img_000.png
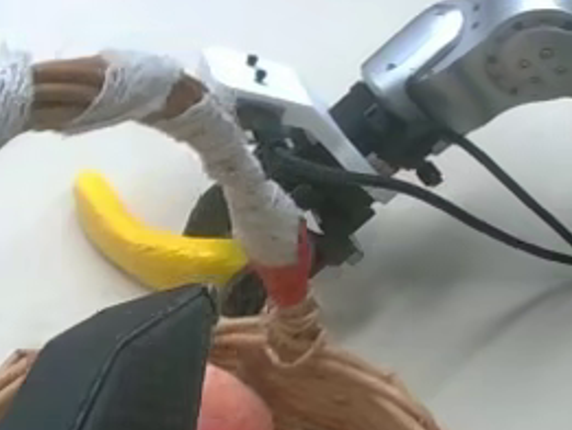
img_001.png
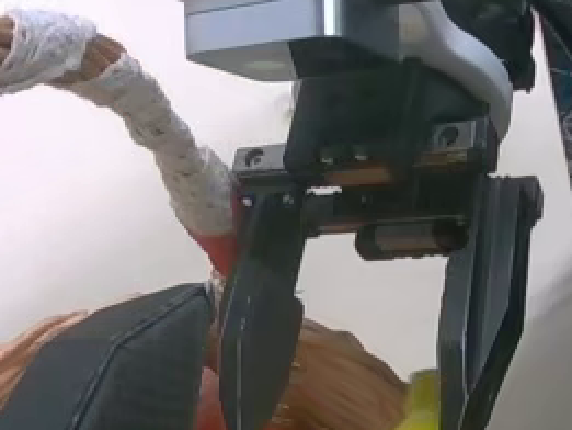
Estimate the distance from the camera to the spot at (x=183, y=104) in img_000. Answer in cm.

20.1 centimetres.

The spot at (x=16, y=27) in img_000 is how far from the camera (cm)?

73.7 centimetres.

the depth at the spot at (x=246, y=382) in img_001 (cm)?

22.7 centimetres.

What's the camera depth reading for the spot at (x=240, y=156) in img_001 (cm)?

24.5 centimetres.

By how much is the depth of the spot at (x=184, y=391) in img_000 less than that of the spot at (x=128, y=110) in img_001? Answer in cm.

9.0 centimetres.

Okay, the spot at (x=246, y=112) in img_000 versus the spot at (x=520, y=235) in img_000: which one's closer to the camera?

The spot at (x=246, y=112) in img_000.

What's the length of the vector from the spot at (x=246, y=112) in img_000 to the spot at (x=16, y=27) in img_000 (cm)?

42.8 centimetres.

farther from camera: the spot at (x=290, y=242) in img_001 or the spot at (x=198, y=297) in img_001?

The spot at (x=290, y=242) in img_001.

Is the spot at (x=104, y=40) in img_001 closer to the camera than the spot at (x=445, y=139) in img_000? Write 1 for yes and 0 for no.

1

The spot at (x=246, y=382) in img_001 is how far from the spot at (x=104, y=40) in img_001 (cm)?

10.1 centimetres.

